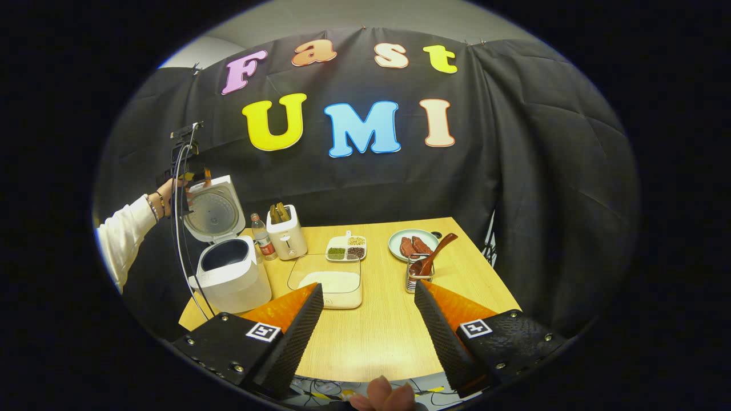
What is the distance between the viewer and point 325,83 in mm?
637

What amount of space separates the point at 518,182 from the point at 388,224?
69.9 cm

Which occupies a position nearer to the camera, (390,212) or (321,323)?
(321,323)

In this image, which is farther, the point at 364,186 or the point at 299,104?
the point at 364,186

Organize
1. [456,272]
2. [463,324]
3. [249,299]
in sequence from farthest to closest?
[456,272], [249,299], [463,324]

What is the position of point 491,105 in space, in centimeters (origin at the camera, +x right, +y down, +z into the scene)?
(66.6, -62.0, 64.3)

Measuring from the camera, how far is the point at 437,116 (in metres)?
0.75

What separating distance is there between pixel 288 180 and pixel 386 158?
1.636ft

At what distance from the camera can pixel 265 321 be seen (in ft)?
0.24

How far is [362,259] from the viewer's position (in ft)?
2.16

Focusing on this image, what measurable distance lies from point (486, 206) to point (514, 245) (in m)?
0.30

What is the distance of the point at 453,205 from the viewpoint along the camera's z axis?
0.95m

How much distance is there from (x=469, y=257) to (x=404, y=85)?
912mm

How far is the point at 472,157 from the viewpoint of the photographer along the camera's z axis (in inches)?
32.06

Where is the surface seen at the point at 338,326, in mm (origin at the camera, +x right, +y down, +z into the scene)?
(-74, 356, 393)

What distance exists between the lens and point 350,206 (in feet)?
3.12

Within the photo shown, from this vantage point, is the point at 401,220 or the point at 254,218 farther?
the point at 401,220

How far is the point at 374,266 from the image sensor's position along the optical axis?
620 millimetres

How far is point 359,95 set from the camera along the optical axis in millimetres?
693

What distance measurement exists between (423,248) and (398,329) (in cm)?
36.2

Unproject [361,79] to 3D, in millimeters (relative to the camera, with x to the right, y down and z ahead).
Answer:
(-22, -687, 649)

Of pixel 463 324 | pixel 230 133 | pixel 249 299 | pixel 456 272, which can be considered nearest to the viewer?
pixel 463 324

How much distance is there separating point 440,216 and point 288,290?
2.849ft
